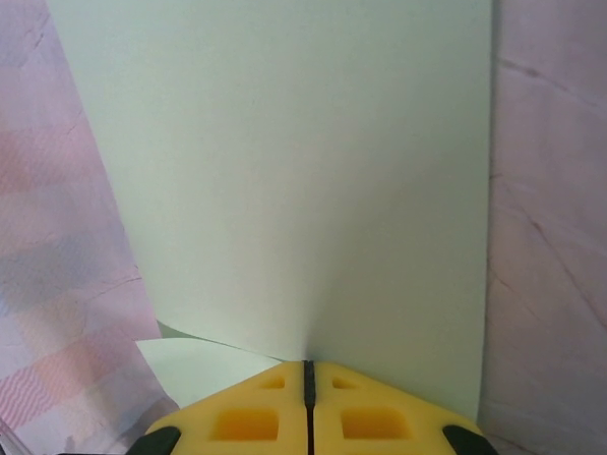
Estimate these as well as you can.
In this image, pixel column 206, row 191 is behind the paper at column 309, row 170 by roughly 2 centimeters.
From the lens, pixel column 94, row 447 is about 25 centimeters away.
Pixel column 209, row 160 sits 9 centimeters from the camera.
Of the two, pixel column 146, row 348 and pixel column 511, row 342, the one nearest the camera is pixel column 511, row 342.
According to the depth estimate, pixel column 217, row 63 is 8 centimeters from the camera.
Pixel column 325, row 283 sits 8 centimeters from the camera.
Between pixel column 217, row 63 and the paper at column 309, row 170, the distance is 3 centimeters.
